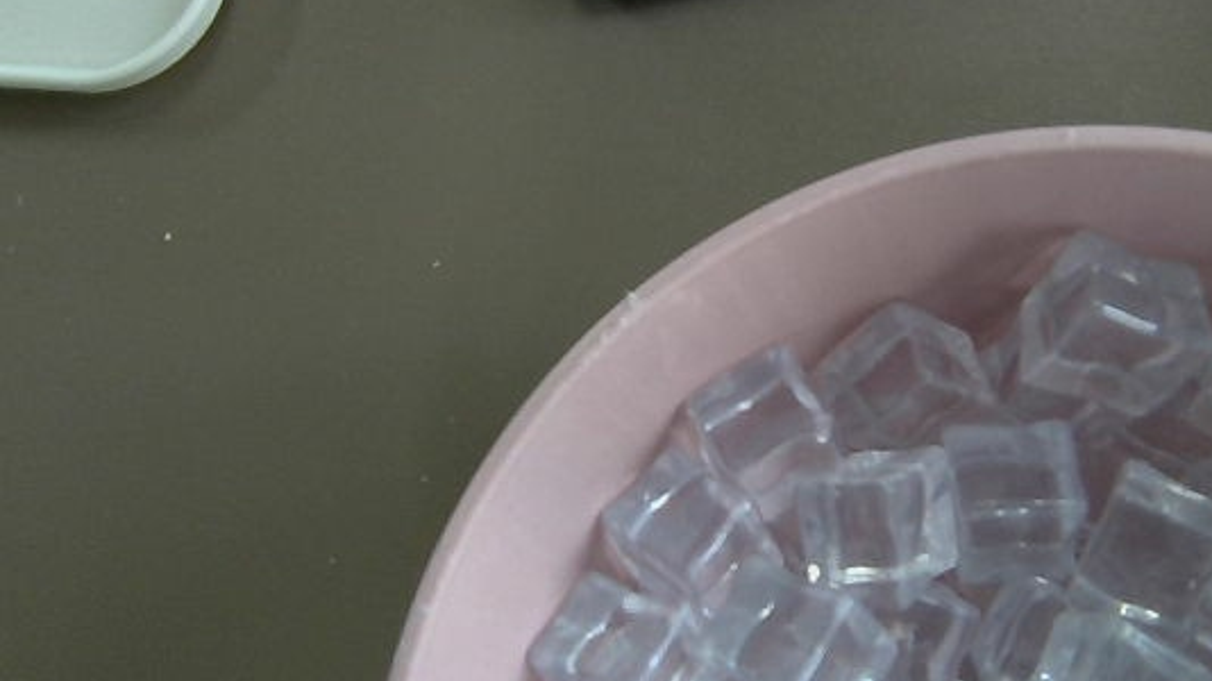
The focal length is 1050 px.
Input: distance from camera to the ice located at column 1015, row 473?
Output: about 18.3 cm
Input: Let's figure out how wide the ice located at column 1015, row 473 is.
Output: about 2.2 cm
